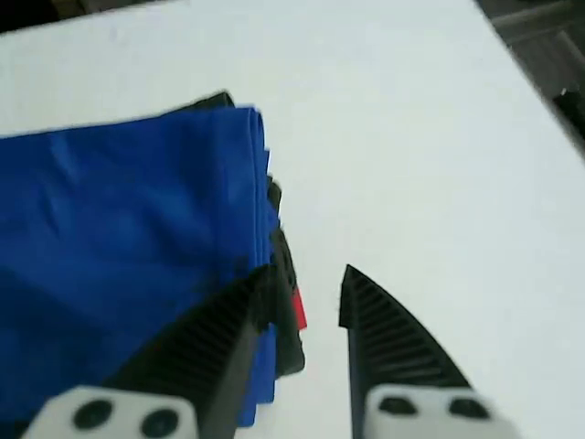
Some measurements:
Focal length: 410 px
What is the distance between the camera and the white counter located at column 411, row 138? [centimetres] I'd say 31.1 cm.
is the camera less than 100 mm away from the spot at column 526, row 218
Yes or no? no
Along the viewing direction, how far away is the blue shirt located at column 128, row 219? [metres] Its depth is about 0.196 m.
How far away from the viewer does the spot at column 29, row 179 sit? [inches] Somewhere near 8.0 in.
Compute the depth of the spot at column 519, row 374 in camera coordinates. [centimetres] Its depth is about 26.8 cm.
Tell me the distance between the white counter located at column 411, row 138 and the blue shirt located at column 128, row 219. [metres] Best guess: 0.210 m.
